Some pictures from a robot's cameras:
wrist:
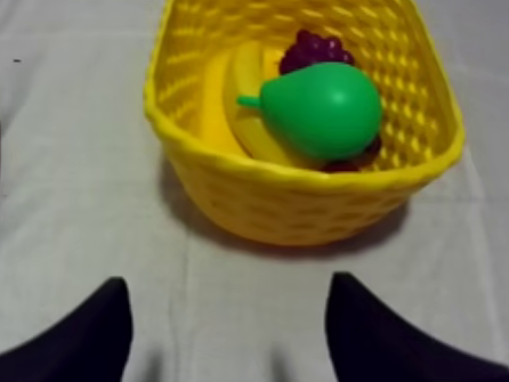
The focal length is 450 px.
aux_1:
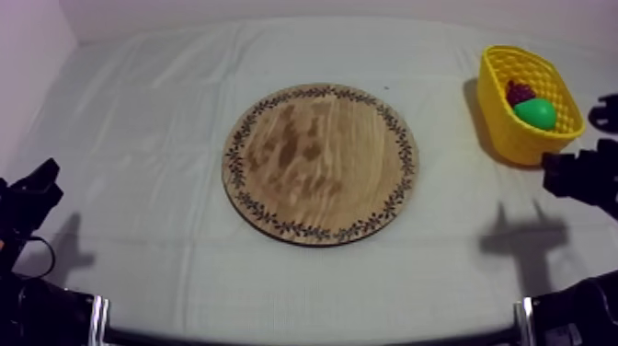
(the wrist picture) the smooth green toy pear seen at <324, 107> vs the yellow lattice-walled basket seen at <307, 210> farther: the smooth green toy pear
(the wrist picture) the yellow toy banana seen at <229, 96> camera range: 0.335 m
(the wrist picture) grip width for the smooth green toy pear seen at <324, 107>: 0.075 m
